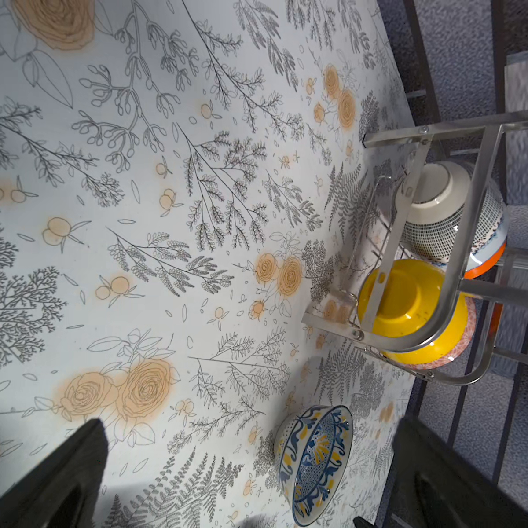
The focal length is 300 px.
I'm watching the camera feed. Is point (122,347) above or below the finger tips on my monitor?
Point (122,347) appears above the finger tips in the image.
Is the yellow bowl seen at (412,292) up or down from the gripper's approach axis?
Move down.
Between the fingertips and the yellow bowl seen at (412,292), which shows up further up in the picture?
In the picture, the yellow bowl seen at (412,292) appears further up.
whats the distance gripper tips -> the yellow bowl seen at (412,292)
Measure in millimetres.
Around 258 millimetres, I'd say.
